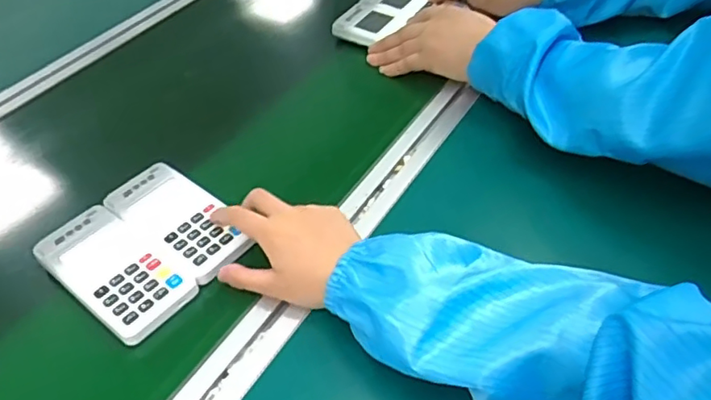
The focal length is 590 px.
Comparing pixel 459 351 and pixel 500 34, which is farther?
pixel 500 34

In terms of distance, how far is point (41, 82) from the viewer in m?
0.696

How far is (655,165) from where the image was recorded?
0.512m

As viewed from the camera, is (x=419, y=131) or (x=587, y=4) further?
(x=587, y=4)

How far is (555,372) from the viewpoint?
0.363 meters

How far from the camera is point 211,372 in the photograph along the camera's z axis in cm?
43.5

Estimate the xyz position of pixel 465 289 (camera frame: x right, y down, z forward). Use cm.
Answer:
(7.3, 6.0, 38.9)

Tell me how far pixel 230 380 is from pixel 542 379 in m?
0.219

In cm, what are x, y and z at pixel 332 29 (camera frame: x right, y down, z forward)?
(-3.0, -22.1, 75.8)

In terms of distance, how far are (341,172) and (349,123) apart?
0.086 meters

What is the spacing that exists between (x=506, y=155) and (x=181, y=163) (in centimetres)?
35.4

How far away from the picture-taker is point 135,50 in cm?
72.9

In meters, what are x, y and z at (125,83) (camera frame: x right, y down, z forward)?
(-0.280, -0.142, 0.712)

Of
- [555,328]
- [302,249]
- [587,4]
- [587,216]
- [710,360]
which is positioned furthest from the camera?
[587,4]

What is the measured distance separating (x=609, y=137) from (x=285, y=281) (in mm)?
290

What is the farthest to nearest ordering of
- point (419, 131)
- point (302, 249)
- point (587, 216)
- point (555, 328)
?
point (419, 131), point (587, 216), point (302, 249), point (555, 328)

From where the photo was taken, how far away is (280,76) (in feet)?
2.379

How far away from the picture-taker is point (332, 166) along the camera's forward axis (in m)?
0.604

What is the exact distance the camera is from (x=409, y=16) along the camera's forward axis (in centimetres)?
74.6

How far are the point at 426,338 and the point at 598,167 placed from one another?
268 millimetres

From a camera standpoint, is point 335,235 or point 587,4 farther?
point 587,4

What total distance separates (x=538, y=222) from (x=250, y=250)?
0.294m

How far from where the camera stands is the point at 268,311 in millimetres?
457
